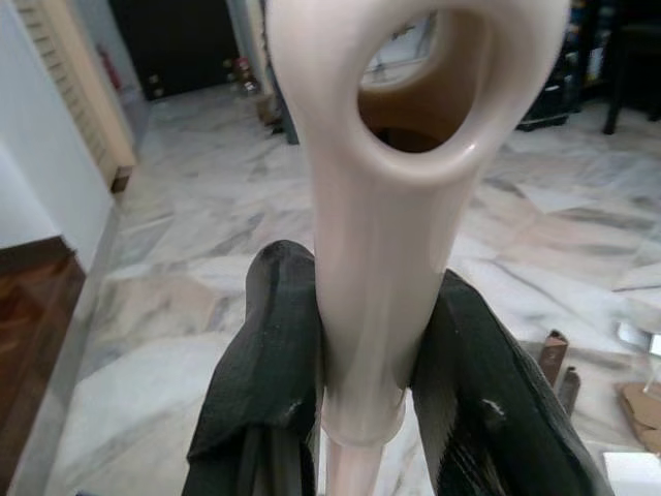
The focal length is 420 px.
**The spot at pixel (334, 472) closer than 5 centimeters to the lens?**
no

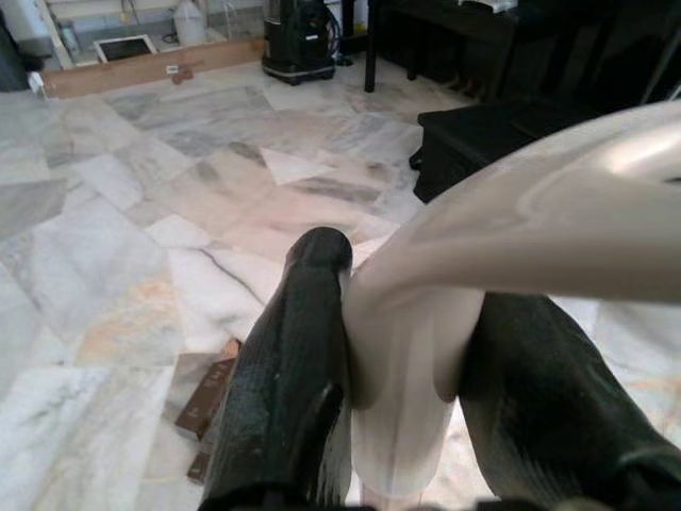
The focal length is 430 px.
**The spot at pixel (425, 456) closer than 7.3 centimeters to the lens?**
no

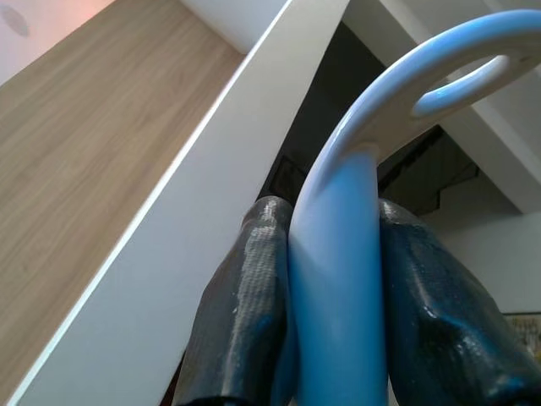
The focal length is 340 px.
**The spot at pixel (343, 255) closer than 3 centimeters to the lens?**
no

